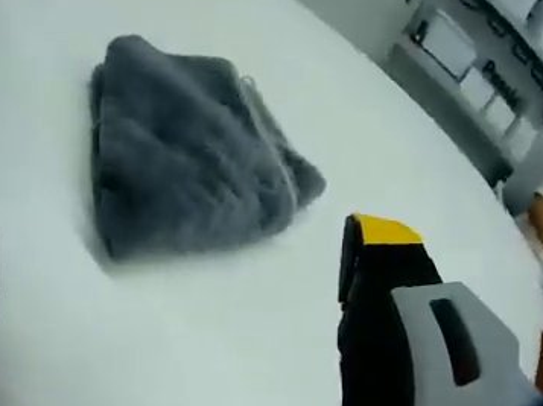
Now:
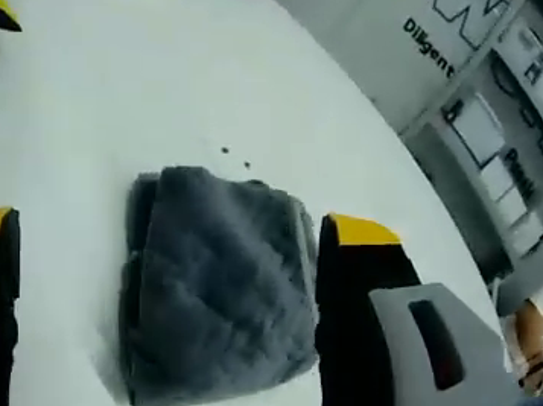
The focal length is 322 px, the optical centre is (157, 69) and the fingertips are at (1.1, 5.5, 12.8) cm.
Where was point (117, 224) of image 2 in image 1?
[81, 105]
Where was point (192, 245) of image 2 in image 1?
[137, 89]
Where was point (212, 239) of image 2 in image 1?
[153, 83]
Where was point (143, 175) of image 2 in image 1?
[98, 66]
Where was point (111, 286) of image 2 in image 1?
[80, 153]
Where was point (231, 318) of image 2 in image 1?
[182, 144]
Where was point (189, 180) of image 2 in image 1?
[130, 43]
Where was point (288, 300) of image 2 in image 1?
[239, 136]
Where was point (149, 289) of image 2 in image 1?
[108, 131]
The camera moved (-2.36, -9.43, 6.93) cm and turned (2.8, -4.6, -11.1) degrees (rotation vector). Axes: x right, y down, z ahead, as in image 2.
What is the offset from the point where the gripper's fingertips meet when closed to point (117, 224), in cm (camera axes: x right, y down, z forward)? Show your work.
Match in image 1: (81, 105)
Lens distortion: too large to triangulate
Depth ≈ 25.6 cm
Right of the camera ≈ -3.4 cm
Down from the camera ≈ 13.5 cm
From the fingertips = (right, down, depth) - fingertips = (-3.4, 13.5, 25.6) - (1.1, 5.5, 12.8) = (-4.5, 8.0, 12.8) cm
Would the fingertips close on that exact spot? no
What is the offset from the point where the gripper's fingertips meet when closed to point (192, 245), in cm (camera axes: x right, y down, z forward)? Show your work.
Match in image 1: (137, 89)
Lens distortion: too large to triangulate
Depth ≈ 20.0 cm
Right of the camera ≈ 2.5 cm
Down from the camera ≈ 12.3 cm
From the fingertips = (right, down, depth) - fingertips = (2.5, 12.3, 20.0) - (1.1, 5.5, 12.8) = (1.4, 6.8, 7.2) cm
Would the fingertips close on that exact spot? no
